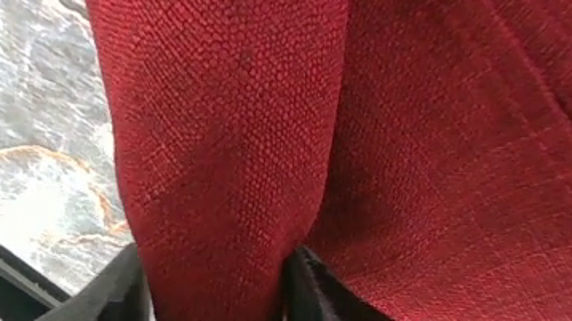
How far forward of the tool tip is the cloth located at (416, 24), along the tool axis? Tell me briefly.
Looks like 0.017m.
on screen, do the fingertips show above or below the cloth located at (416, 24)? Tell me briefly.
In the camera image, the fingertips are below the cloth located at (416, 24).
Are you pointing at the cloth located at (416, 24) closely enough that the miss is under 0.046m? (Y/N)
N
